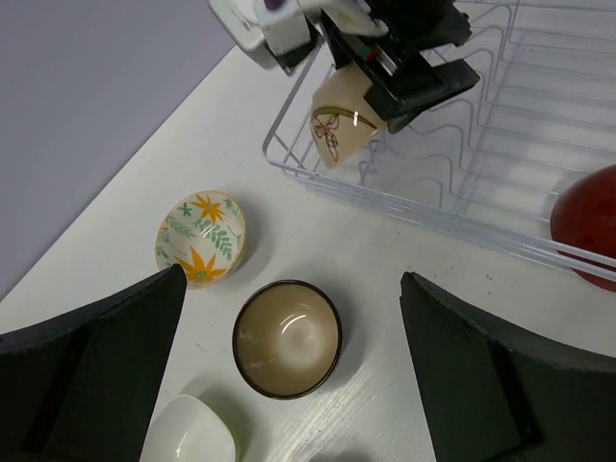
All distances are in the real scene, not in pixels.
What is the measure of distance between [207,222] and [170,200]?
3.69 inches

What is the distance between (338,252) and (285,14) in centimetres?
30.7

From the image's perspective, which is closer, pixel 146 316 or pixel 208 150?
pixel 146 316

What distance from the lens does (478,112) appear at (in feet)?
1.45

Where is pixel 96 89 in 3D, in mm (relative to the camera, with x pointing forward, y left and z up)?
(506, 285, 195)

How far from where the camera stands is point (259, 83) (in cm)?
57.0

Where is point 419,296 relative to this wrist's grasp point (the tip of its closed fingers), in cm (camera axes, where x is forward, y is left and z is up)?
(-2.4, -4.3, -0.3)

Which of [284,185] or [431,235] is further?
[284,185]

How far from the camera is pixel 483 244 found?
393 mm

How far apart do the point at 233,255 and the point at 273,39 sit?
332 mm

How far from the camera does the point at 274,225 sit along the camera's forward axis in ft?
1.56

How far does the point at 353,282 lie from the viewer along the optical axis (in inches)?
16.59

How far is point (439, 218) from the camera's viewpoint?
1.360 feet

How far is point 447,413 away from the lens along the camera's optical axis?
0.327 feet

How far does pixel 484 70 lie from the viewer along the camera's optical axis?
1.516 feet

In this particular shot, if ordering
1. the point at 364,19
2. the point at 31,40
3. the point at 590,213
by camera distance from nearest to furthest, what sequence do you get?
the point at 364,19 → the point at 590,213 → the point at 31,40

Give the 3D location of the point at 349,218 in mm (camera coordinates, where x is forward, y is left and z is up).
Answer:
(449, -51, 18)

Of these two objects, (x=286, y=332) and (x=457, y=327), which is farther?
(x=286, y=332)

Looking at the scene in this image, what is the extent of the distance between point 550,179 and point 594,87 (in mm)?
124

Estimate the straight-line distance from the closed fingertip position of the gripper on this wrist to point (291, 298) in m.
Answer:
0.25

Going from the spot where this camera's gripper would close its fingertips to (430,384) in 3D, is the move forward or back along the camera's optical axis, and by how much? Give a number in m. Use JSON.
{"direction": "back", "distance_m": 0.036}

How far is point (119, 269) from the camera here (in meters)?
0.53

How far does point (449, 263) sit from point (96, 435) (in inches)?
14.51

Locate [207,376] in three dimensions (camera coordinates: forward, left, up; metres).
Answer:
(0.436, 0.115, -0.167)

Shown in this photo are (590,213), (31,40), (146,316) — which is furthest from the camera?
(31,40)

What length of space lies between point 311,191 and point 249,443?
29.5cm

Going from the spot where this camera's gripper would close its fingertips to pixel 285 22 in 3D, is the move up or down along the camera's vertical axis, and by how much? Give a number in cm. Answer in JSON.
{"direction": "up", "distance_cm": 10.8}
